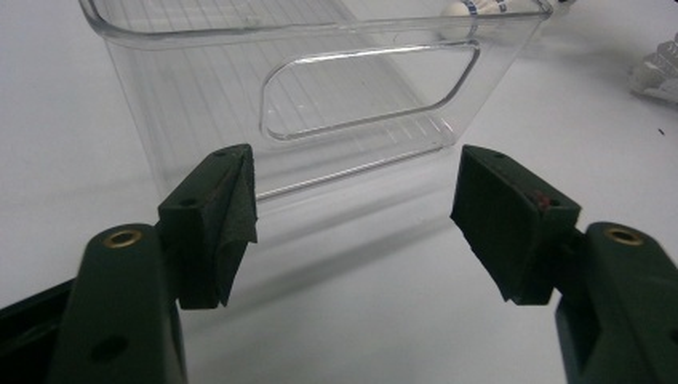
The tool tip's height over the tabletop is 4.8cm.
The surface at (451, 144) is 0.0cm above the tabletop.
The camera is 13.0cm above the tabletop.
